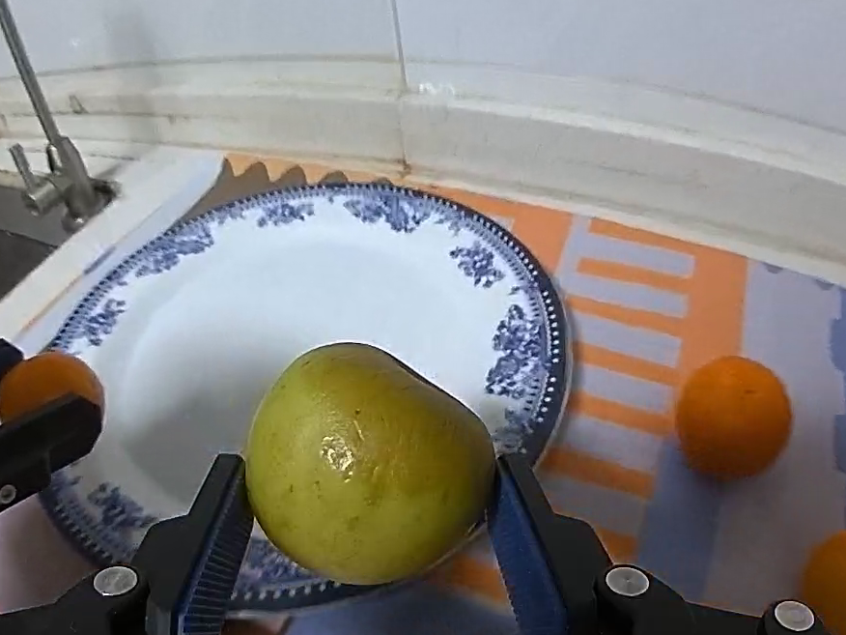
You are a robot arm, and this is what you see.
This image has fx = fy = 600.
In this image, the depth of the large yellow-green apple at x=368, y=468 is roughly 9.6 centimeters.
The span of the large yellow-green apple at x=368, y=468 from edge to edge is 4.5 centimeters.
